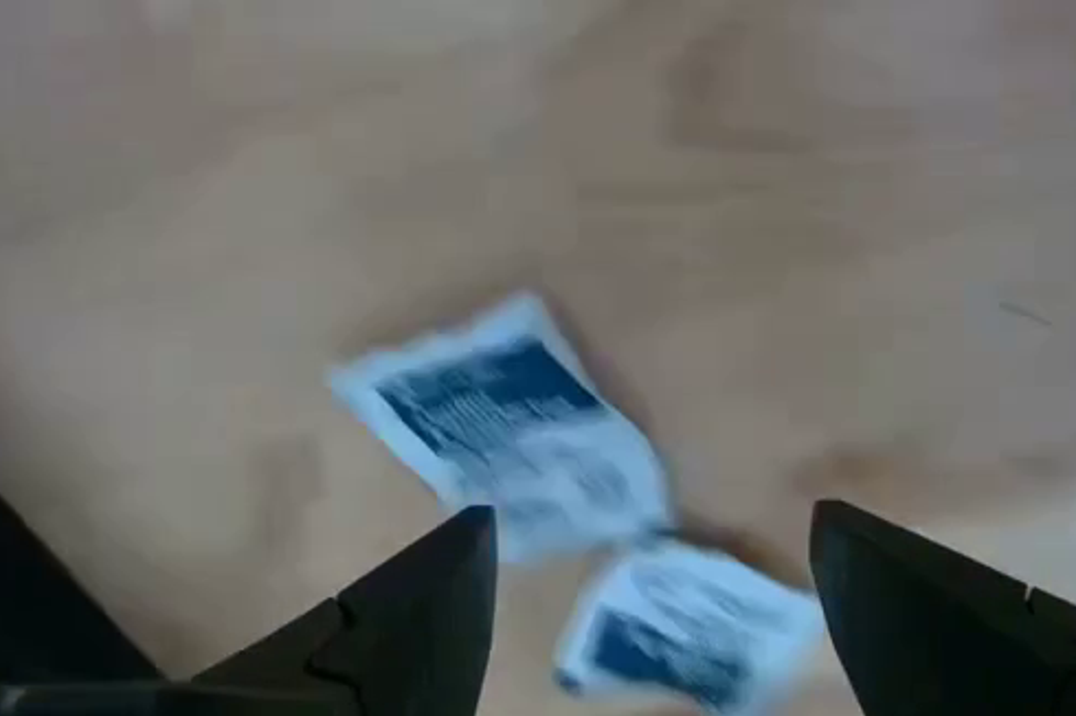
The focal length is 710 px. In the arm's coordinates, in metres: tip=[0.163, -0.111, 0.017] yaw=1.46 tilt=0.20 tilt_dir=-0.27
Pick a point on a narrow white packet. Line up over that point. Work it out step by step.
Narrow white packet: pixel (477, 398)
Going straight down, the gripper lands at: (644, 449)
Offset right in the picture ~ -0.030 m
Offset up in the picture ~ 0.009 m
Picture right, in the arm's axes = (cos(yaw), sin(yaw)) = (cos(1.46), sin(1.46)) = (0.111, 0.994)
Picture up, in the arm's axes = (-sin(yaw), cos(yaw)) = (-0.994, 0.111)
Move = offset right * picture right + offset up * picture up = -0.030 * (0.111, 0.994) + 0.009 * (-0.994, 0.111) = (-0.012, -0.029) m
Goal = tip + move = (0.163, -0.111) + (-0.012, -0.029) = (0.151, -0.140) m
Length of the move = sqrt((-0.012)**2 + (-0.029)**2) = 0.031 m
Lined up already (within 0.02 m)? 0.031 >= 0.02, so no
